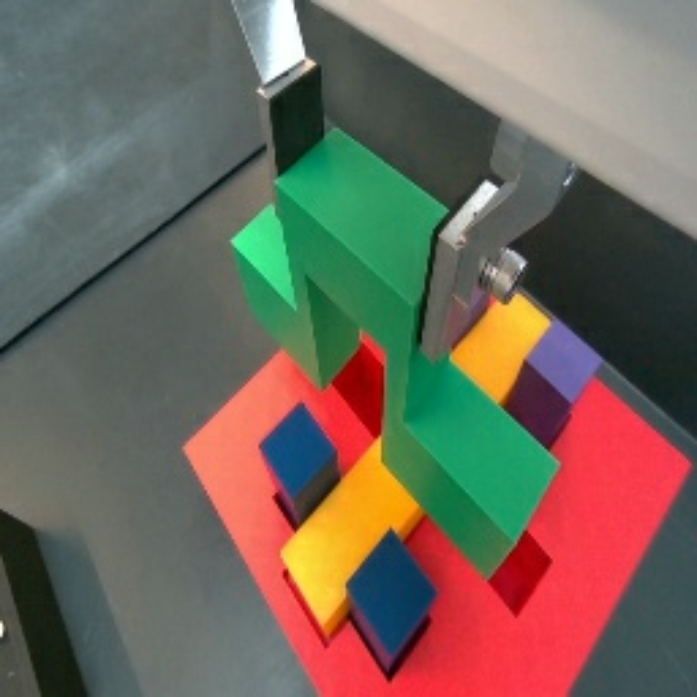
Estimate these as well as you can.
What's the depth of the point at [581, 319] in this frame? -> about 14.0 in
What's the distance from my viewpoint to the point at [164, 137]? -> about 17.5 in
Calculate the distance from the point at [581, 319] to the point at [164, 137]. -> about 16.7 in
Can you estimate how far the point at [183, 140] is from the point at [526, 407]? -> about 15.5 in
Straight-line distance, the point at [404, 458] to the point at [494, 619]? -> about 4.1 in
